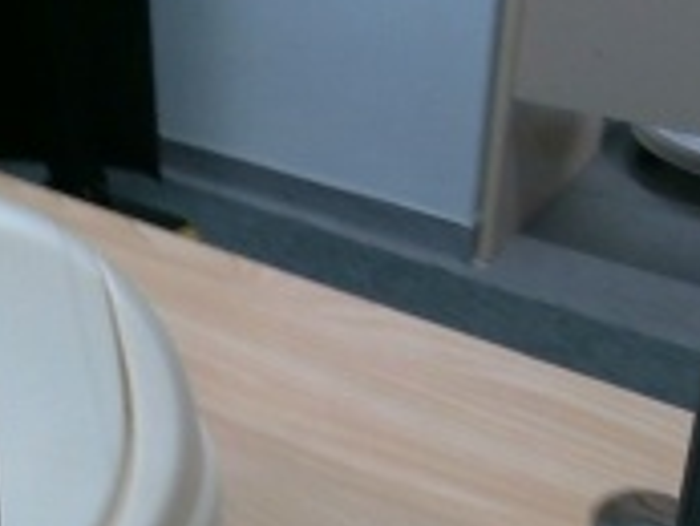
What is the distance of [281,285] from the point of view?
514 mm

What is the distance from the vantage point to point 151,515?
16.6 centimetres

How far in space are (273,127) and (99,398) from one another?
1.651m

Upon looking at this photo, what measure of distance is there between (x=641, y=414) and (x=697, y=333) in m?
1.132

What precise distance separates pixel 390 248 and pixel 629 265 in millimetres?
431

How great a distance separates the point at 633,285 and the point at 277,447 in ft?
4.300

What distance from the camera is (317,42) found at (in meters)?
1.646

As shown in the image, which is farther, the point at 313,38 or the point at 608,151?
the point at 608,151

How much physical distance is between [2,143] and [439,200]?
30.80 inches

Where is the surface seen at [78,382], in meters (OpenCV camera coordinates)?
(-0.054, 0.024, 0.170)

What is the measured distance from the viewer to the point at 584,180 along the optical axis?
1.947 meters

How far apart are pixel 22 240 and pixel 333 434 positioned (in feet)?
0.859

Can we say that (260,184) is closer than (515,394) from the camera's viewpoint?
No

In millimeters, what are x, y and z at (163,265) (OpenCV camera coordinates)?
(-114, 1, 531)

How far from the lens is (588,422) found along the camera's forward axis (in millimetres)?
416

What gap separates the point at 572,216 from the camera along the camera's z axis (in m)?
1.808

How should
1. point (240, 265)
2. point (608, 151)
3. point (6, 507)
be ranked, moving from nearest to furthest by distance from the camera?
point (6, 507) < point (240, 265) < point (608, 151)

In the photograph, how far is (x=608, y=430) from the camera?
16.19 inches

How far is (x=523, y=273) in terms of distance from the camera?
163.1cm

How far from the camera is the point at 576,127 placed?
1.883m

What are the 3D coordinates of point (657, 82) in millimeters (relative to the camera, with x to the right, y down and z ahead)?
(451, -264, 1381)

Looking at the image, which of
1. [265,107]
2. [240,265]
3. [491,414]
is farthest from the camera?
[265,107]
